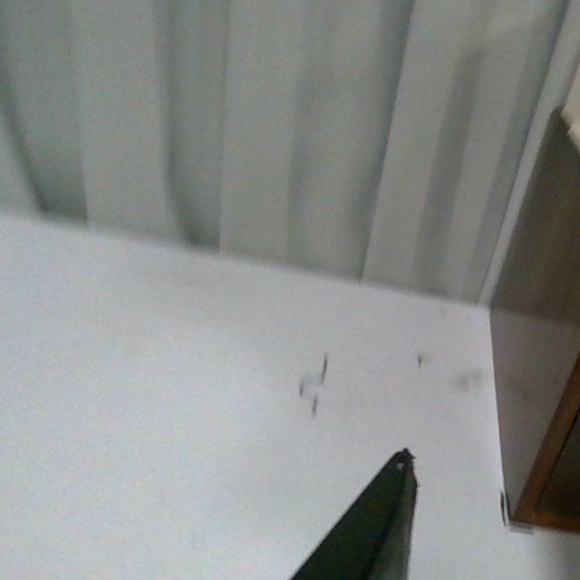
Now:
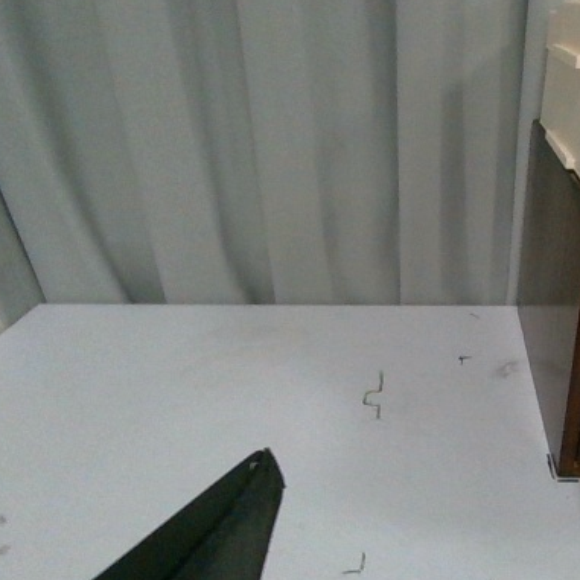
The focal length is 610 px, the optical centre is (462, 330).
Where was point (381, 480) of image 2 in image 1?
[303, 492]
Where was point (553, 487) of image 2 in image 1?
[502, 536]
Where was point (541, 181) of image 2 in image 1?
[550, 178]
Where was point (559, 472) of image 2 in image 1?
[512, 518]
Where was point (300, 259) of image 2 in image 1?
[256, 208]
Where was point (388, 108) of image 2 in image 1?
[392, 57]
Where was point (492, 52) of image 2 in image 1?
[524, 19]
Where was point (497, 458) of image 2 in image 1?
[442, 488]
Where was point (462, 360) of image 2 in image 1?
[420, 360]
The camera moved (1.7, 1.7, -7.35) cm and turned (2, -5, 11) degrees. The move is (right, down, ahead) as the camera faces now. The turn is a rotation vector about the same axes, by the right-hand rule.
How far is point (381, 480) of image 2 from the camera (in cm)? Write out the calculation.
Match in image 1: (303, 492)
Lens distortion: small
With the camera's turn undone = (303, 492) rotated by (-2, 5, -11) degrees = (392, 534)
Shift in y = 534 - 480 = 54 px
Pixels from centre = 534 - 330 = 204 px
Depth = (focal length * move down - pixels from centre * move ahead) / shift = (610 * 1.7 - 204 * (-7.35)) / 54 = (1037 - (-1499.4)) / 54 = 2536.4 / 54 = 47.0 cm
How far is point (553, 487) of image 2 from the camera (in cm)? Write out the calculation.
Match in image 1: (502, 536)
Lens distortion: small
With the camera's turn undone = (502, 536) rotated by (-2, 5, -11) degrees = (598, 546)
Shift in y = 546 - 487 = 59 px
Pixels from centre = 546 - 330 = 216 px
Depth = (focal length * move down - pixels from centre * move ahead) / shift = (610 * 1.7 - 216 * (-7.35)) / 59 = (1037 - (-1587.6)) / 59 = 2624.6 / 59 = 44.5 cm
